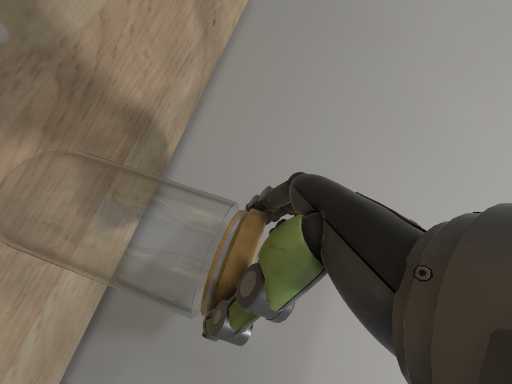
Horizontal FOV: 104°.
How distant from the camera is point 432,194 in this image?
0.336 metres

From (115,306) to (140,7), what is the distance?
383mm

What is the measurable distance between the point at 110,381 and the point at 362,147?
523 mm

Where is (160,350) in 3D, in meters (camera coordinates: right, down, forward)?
(-0.133, 0.221, 0.277)

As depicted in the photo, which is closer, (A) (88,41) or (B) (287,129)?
(A) (88,41)

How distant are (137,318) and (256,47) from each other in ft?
1.782

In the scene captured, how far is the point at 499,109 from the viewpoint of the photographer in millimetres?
382

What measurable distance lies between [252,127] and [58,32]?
0.870ft

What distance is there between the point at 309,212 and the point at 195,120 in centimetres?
34.7

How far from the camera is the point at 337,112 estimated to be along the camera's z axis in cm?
38.2

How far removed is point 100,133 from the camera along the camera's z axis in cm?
21.1

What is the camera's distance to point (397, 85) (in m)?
0.399

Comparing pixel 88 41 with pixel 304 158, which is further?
pixel 304 158

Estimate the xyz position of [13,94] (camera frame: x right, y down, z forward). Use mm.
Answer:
(-170, -68, 139)

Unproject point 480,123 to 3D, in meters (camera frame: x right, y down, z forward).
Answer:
(0.422, -0.129, 0.373)

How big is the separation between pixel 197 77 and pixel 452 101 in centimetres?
49.0

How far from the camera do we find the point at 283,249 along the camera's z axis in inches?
3.44

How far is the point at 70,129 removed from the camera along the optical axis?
0.182 meters

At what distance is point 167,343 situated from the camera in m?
0.279

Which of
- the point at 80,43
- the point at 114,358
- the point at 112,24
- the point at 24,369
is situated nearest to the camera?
the point at 80,43

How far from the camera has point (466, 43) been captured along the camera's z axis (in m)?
0.428

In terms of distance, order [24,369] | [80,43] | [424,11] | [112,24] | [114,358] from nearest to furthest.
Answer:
[80,43], [112,24], [24,369], [114,358], [424,11]

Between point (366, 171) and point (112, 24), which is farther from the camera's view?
point (366, 171)
